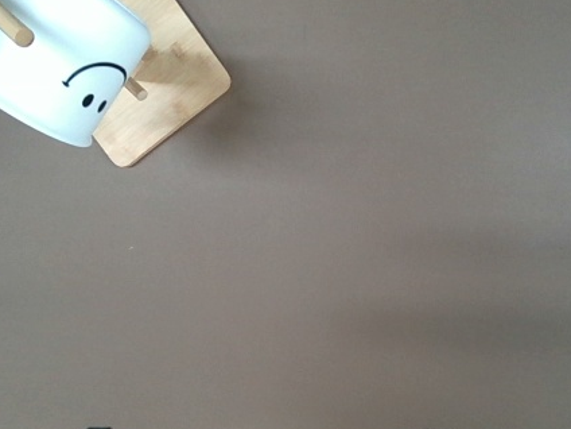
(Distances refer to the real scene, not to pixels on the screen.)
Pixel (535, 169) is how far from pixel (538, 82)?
about 91 mm
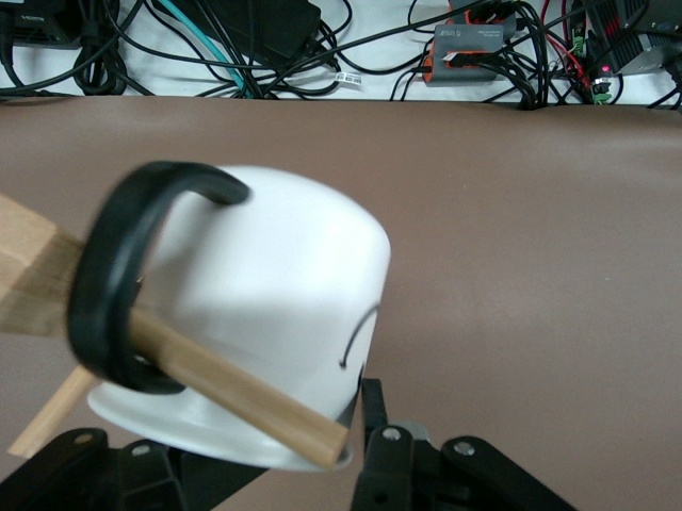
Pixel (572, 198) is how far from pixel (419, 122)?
about 222 mm
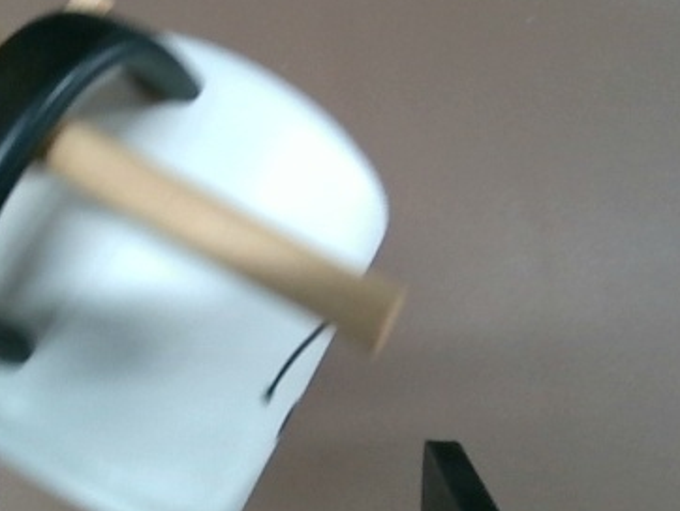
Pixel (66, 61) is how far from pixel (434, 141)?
about 389 mm
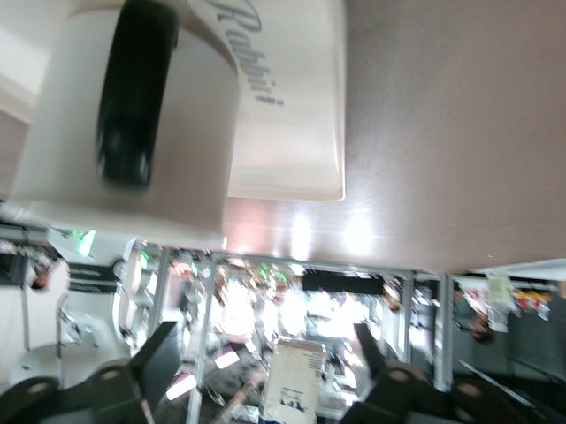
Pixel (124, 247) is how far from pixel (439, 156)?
about 750 mm
